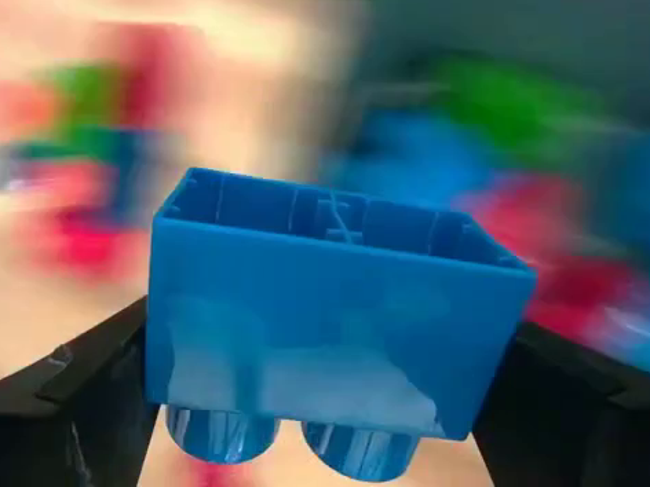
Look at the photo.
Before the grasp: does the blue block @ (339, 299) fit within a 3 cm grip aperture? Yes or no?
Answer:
no
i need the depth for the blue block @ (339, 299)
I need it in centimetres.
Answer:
8 cm
